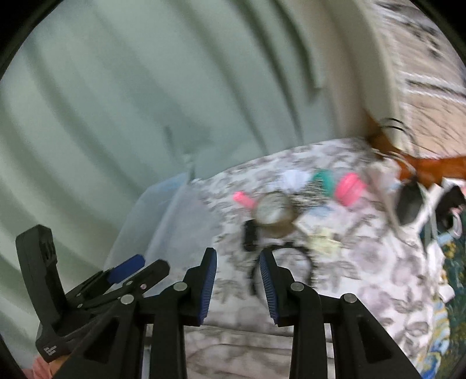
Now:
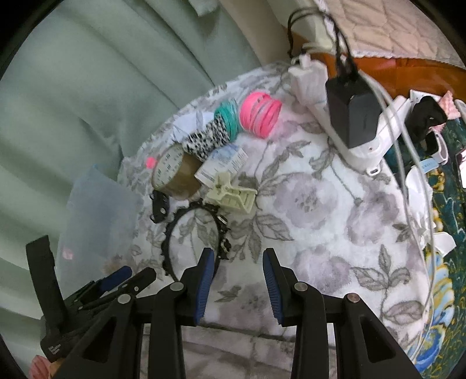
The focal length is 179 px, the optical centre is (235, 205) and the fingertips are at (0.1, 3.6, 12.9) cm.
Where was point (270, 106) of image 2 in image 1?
[358, 186]
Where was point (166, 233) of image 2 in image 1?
[255, 261]
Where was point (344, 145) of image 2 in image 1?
[397, 223]
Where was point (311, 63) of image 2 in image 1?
[392, 164]
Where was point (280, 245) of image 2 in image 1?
[352, 282]
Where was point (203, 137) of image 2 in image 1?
[313, 197]
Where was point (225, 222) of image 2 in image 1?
[316, 262]
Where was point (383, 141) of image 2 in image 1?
[419, 223]
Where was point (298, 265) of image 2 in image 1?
[361, 295]
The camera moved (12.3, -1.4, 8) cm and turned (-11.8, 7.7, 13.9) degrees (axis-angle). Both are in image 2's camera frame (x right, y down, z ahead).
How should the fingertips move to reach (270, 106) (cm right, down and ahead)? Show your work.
In image 1: (358, 186)
Lens distortion: too large to triangulate
Depth ≈ 19.5 cm
Right of the camera ≈ 4.3 cm
Down from the camera ≈ -12.1 cm
From the fingertips = (right, down, depth) - fingertips = (4.3, -12.1, 19.5) - (0.1, 3.6, 12.9) = (4.2, -15.7, 6.6) cm
Is that point where the fingertips would close? no
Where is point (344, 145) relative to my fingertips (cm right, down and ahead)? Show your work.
In image 1: (397, 223)
Lens distortion: too large to triangulate
Depth ≈ 15.8 cm
Right of the camera ≈ 11.6 cm
Down from the camera ≈ -6.3 cm
From the fingertips = (right, down, depth) - fingertips = (11.6, -6.3, 15.8) - (0.1, 3.6, 12.9) = (11.5, -9.9, 2.9) cm
Is that point where the fingertips would close? no
